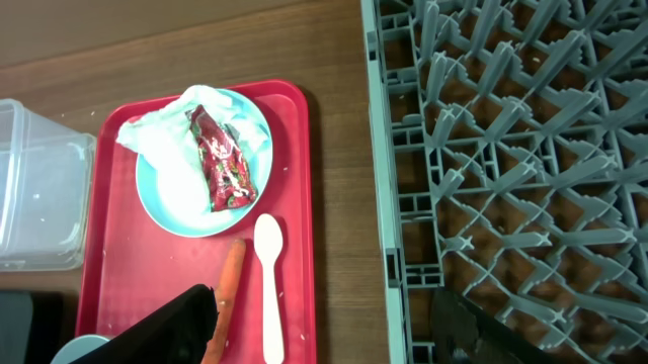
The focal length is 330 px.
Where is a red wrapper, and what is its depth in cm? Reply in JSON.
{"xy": [221, 156], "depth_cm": 38.8}
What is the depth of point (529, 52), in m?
0.343
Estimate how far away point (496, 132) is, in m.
0.305
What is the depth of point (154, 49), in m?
0.479
